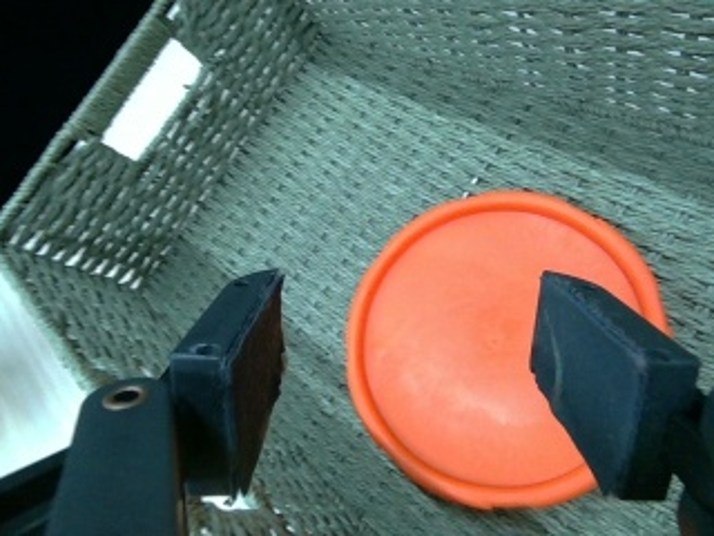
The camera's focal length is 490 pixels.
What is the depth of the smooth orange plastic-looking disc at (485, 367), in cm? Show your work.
Actual size ~ 14.8 cm
Edges: (427, 487), (567, 203)
Size in the image = sqrt((567 - 427)**2 + (487 - 203)**2) = 317 px
Depth = focal length * actual size / size in the image = 490 * 14.8 / 317 = 22.9 cm
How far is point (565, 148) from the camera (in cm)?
26.6
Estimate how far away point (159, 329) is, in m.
0.330
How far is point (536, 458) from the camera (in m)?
0.207
